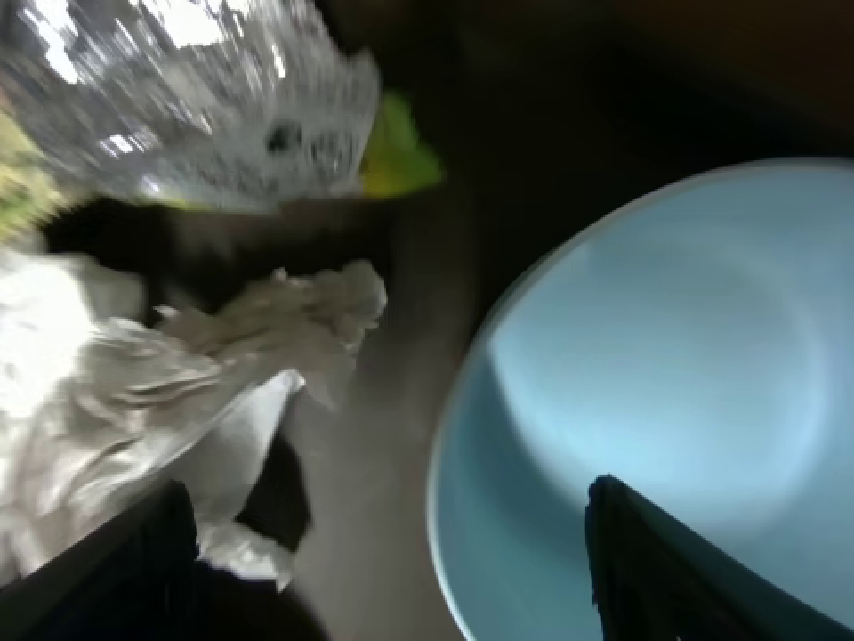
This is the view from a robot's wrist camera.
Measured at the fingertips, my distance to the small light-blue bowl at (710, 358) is 10.6cm.
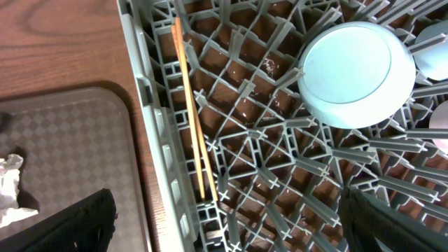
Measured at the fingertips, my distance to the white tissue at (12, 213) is 35.5cm.
